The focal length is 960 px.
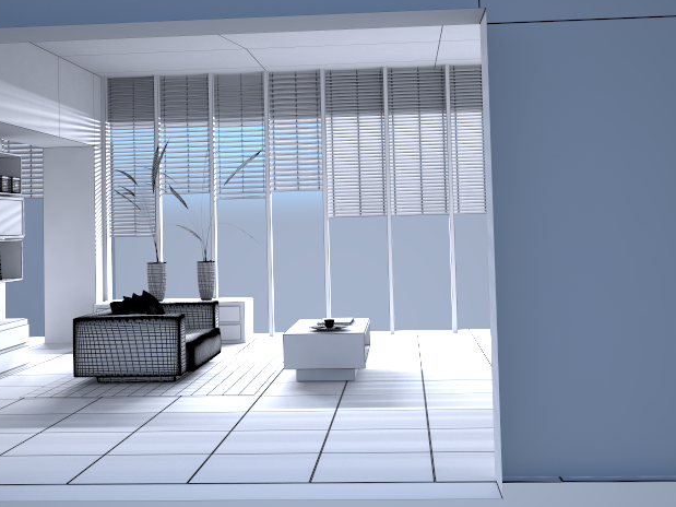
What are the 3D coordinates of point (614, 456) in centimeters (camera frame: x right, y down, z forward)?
(133, 97, 474)

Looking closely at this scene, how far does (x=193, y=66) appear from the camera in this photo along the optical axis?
10562mm

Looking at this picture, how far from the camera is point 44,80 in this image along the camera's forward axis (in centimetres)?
937

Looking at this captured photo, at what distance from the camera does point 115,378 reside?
797 centimetres

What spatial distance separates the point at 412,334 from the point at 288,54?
342cm

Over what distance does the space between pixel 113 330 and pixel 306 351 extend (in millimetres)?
1574

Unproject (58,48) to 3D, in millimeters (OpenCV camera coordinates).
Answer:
(-2758, -2015, 9349)

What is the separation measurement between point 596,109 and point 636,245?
69cm

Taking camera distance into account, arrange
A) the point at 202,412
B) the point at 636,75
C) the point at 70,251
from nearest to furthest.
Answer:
1. the point at 636,75
2. the point at 202,412
3. the point at 70,251

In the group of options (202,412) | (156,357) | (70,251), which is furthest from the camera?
(70,251)

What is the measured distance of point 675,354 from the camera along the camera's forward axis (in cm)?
470

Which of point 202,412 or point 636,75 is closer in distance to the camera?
point 636,75

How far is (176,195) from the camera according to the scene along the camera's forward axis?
34.3 ft

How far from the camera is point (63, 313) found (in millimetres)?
10972

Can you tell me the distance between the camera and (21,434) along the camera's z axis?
19.9ft

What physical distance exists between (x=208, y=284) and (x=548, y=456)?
6493mm

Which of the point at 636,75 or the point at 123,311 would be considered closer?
the point at 636,75

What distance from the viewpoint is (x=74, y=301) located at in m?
11.0

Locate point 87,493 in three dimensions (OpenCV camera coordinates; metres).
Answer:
(-1.19, 1.14, 4.68)

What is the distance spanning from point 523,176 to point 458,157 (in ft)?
20.8

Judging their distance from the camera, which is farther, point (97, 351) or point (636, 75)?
point (97, 351)

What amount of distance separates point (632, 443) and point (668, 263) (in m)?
0.88

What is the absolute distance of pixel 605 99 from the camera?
469 cm
